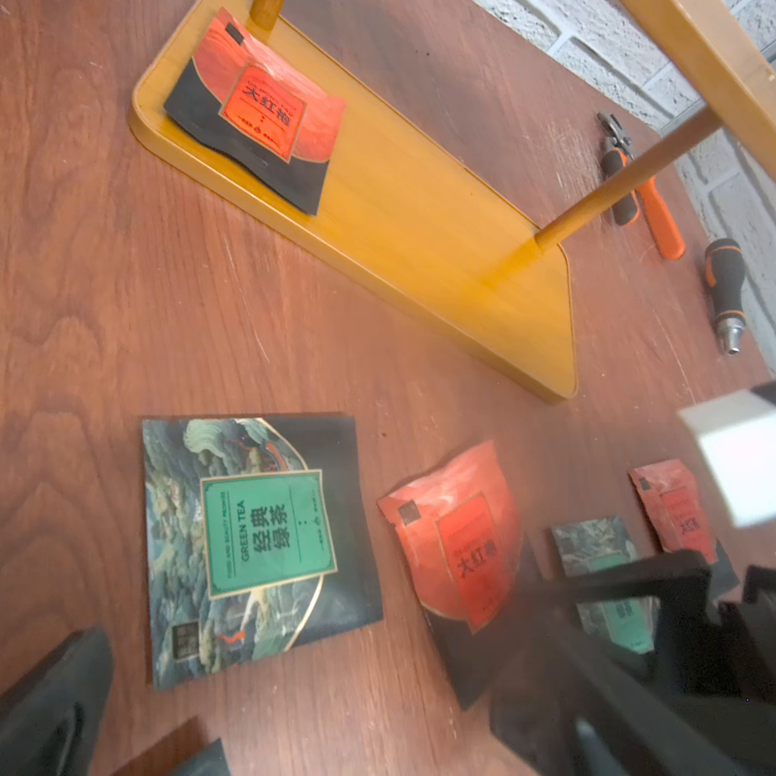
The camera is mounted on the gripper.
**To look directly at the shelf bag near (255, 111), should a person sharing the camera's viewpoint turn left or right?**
left

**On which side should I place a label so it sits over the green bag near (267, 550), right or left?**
left

